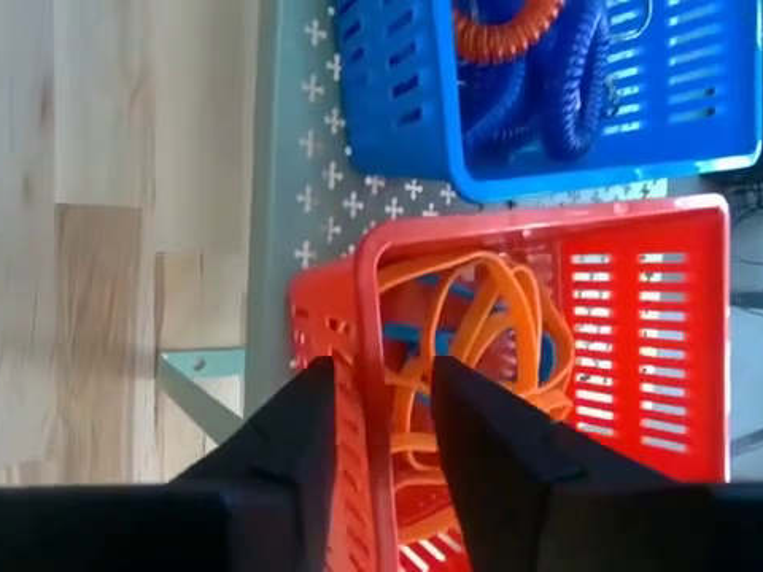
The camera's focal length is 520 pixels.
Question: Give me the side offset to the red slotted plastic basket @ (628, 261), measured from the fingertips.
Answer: Right 89 mm

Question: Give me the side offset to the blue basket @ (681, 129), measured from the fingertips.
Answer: Right 120 mm

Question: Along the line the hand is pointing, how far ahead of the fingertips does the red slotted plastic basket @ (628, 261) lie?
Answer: 76 mm

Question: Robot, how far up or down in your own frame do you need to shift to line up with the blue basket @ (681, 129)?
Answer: Up 43 mm

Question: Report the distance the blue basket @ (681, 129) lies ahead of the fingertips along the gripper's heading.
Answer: 111 mm

